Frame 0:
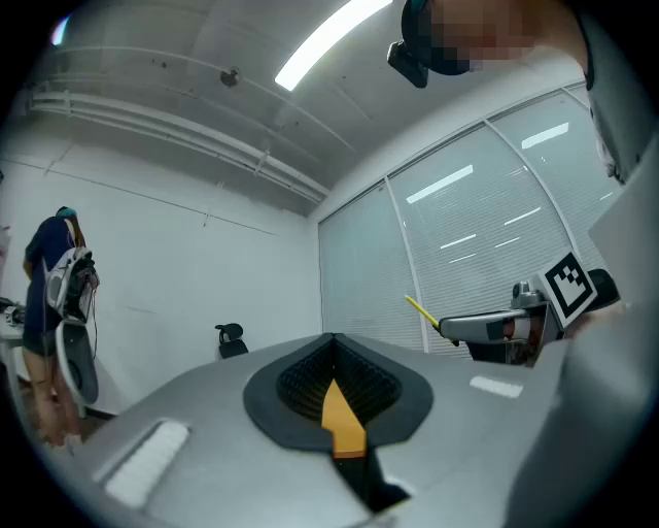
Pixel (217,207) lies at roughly 1.4 metres from the camera.
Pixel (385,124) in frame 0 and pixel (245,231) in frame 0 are 2.1 metres apart.
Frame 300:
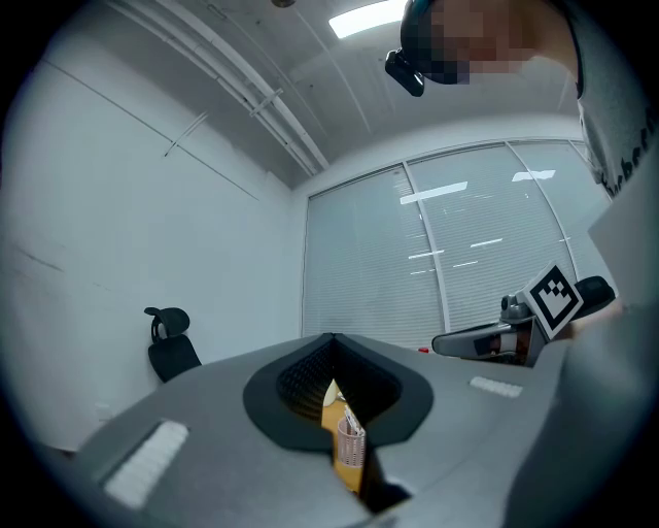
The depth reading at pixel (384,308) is 1.0 metres.
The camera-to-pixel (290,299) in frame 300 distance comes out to 1.3 metres.
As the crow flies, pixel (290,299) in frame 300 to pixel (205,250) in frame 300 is 0.8 metres.
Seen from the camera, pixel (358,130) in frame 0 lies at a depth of 1.8 metres.
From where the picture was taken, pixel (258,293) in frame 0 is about 1.5 metres away.
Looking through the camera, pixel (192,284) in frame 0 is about 1.1 metres away.
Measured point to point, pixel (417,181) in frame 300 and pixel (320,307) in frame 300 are 1.3 metres apart.
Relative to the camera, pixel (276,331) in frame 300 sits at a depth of 1.3 metres.
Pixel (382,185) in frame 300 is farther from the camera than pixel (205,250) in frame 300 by 0.4 metres.
